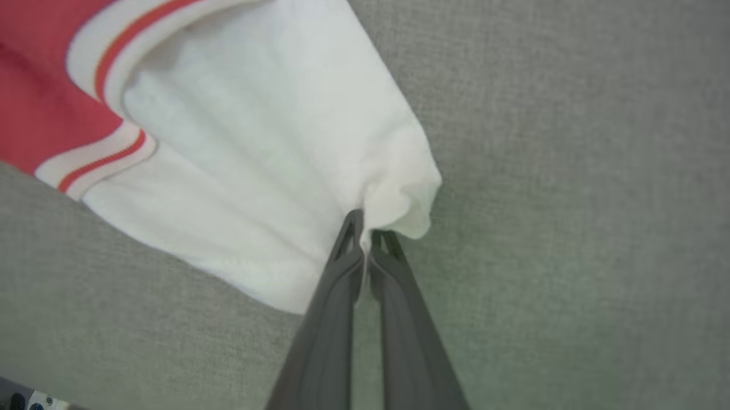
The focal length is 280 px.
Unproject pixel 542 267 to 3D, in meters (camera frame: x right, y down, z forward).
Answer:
(0.075, 0.028, 0.114)

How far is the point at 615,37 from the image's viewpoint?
120mm

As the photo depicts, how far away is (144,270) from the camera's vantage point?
0.109 metres

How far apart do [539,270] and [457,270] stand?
35 mm

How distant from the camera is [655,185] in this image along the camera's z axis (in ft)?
0.368

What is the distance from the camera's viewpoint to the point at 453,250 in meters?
0.113

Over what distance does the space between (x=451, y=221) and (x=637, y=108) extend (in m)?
0.098

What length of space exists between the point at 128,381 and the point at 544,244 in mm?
184

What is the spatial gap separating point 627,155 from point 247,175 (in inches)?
6.19

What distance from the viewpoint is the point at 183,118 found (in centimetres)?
10.8

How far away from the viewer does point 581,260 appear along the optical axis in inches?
4.46

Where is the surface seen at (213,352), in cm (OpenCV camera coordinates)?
(-6.2, 6.2, 11.0)

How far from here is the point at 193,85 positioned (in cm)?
10.8

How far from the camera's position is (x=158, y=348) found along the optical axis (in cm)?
11.0

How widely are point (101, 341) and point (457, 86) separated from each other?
182 millimetres

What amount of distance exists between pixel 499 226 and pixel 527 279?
0.027 m

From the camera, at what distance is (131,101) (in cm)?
10.3

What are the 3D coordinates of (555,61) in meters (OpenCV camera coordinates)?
(0.083, -0.061, 0.117)
